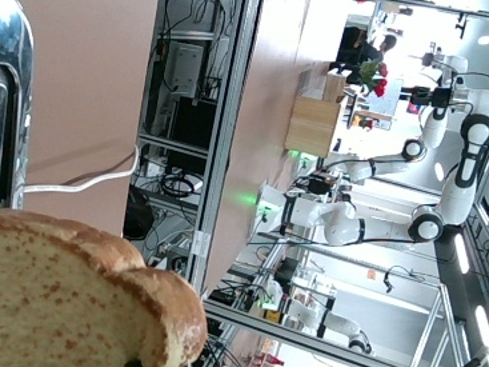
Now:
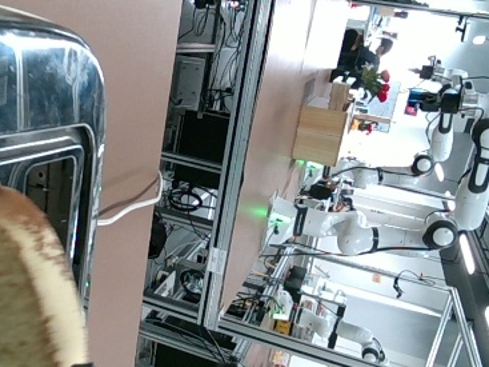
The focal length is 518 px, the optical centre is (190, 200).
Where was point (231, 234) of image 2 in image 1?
[215, 217]
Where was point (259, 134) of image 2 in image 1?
[247, 120]
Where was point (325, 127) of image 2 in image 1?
[318, 118]
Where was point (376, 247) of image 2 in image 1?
[362, 238]
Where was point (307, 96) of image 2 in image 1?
[301, 87]
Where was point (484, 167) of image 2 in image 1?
[471, 162]
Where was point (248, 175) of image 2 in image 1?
[234, 160]
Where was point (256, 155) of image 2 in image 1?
[244, 141]
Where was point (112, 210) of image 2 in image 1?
[83, 179]
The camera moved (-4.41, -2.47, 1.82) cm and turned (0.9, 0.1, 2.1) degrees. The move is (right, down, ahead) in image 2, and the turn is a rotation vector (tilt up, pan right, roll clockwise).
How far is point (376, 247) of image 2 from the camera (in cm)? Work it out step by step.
Match in image 1: (362, 238)
Lens distortion: small
Corrected for the turn = (362, 238) rotated by (-0.9, -0.1, -2.1) degrees = (363, 240)
Parallax in x = 363 - 376 = -13 px
Pixels from centre = 363 - 190 = 173 px
Depth = (focal length · move right - pixels from centre · move ahead) / parallax = (518 · (-4.41) - 173 · 1.82) / (-13) = (-2284.38 - 314.86) / (-13) = -2599.24 / (-13) = 199.9 cm
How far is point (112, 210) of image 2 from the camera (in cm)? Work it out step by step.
Match in image 1: (83, 179)
Lens distortion: small
Corrected for the turn = (83, 179) rotated by (-0.9, -0.1, -2.1) degrees = (82, 191)
Parallax in x = 82 - 112 = -30 px
Pixels from centre = 82 - 190 = -108 px
Depth = (focal length · move right - pixels from centre · move ahead) / parallax = (518 · (-4.41) - (-108) · 1.82) / (-30) = (-2284.38 - (-196.56)) / (-30) = -2087.82 / (-30) = 69.6 cm
